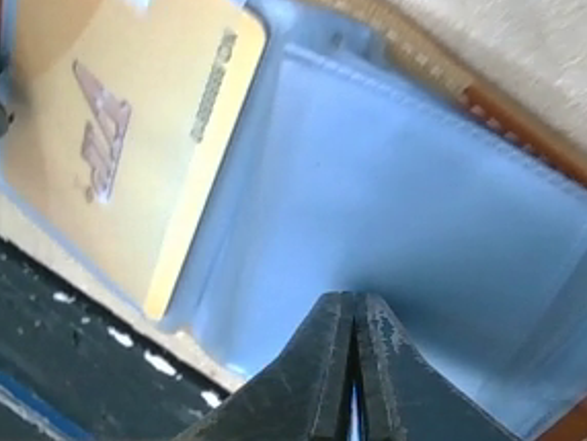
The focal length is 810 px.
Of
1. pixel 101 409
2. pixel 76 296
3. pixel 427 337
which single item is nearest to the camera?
pixel 427 337

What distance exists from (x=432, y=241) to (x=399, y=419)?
0.175 ft

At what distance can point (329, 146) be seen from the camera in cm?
13.6

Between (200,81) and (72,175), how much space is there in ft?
0.162

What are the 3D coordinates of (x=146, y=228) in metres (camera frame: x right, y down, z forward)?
(-0.030, 0.002, 0.172)

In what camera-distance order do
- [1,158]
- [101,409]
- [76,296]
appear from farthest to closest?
[101,409]
[76,296]
[1,158]

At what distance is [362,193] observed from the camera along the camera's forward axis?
0.138 meters

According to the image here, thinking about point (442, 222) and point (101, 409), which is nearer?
point (442, 222)

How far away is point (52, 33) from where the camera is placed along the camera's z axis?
0.160m

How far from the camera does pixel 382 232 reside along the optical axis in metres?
0.140

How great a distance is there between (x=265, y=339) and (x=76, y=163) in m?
0.055

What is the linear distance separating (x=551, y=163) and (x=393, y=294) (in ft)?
0.129

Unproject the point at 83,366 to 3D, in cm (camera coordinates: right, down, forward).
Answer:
(-6.1, 4.2, 24.0)

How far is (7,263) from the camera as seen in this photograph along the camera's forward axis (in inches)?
9.14

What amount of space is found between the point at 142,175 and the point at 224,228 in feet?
0.066

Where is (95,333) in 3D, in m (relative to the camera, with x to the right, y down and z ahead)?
(-0.054, 0.031, 0.226)

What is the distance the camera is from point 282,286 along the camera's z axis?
16.0 centimetres

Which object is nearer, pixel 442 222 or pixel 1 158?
pixel 442 222

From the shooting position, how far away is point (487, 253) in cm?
13.1

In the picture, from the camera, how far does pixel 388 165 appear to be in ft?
0.433

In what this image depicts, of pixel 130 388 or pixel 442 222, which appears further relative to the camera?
pixel 130 388

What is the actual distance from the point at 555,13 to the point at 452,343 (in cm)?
6.2

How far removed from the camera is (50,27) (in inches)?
6.31
